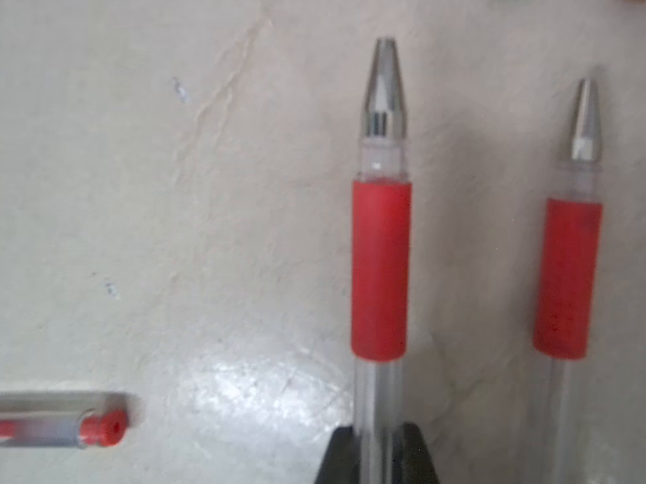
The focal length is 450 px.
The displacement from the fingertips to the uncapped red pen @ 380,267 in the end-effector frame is 0.00 m to the right, 0.04 m up and 0.00 m forward.
